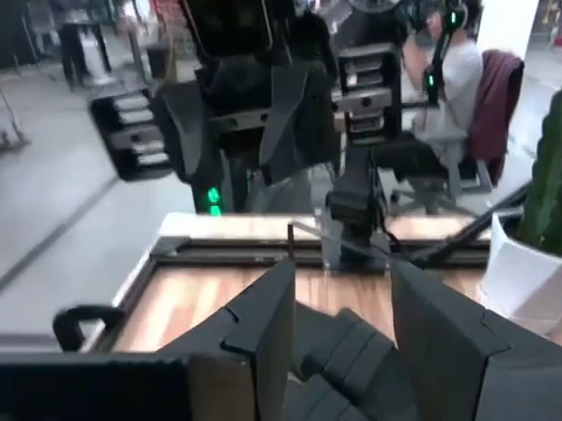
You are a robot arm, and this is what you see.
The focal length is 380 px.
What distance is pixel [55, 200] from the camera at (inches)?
Roughly 119.5in from the viewpoint.
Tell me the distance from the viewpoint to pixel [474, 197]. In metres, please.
Around 2.090m.
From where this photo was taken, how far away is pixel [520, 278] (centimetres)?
Depth: 51.8cm.
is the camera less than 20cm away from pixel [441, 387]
Yes
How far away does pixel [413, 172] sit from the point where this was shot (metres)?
I'd say 2.094m.
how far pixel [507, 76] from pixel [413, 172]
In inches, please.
Looks like 25.8in.
